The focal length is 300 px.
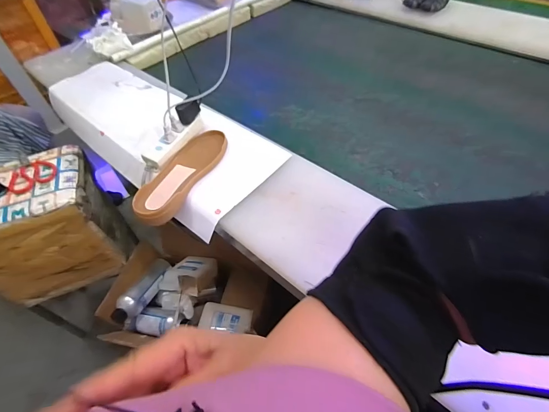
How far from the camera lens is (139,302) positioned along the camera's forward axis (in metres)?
0.986

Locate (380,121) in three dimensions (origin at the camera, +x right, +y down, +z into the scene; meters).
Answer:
(0.296, -0.237, 0.838)

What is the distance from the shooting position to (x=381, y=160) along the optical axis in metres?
0.724

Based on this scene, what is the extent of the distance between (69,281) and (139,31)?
36.04 inches

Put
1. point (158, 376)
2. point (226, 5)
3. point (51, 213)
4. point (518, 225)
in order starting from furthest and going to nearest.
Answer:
point (226, 5) > point (51, 213) > point (158, 376) > point (518, 225)

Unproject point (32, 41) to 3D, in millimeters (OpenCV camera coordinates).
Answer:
(-1576, -1068, 1955)

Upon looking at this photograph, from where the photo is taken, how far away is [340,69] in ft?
3.847

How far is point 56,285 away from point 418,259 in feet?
3.765

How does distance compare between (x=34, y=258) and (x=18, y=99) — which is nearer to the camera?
(x=34, y=258)

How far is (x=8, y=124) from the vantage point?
126.5 centimetres

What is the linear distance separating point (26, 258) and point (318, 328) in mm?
991

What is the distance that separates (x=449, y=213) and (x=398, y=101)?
0.856m

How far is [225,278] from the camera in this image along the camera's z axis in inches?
44.64

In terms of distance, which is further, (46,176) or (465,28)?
(465,28)

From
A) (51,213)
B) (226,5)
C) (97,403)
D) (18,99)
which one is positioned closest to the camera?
(97,403)

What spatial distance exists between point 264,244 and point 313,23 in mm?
1197

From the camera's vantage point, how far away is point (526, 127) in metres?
0.731

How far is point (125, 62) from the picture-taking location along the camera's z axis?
101.8cm

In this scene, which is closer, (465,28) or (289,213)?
(289,213)

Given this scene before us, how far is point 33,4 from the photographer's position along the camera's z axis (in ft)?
6.240

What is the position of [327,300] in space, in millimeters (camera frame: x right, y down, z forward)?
(29, 52, 166)

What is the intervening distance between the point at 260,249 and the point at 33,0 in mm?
2455

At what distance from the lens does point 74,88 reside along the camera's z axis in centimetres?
91.3
